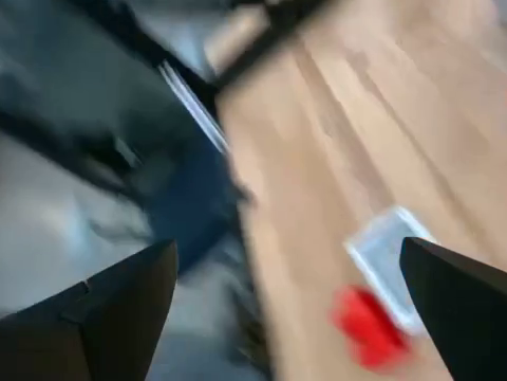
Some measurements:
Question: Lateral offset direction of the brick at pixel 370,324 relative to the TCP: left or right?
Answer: Right.

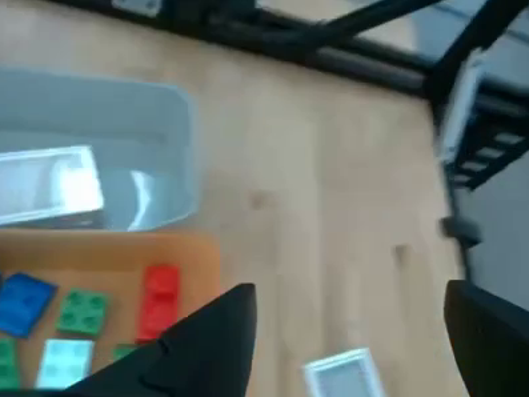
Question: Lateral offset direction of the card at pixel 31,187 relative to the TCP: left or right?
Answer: Left.

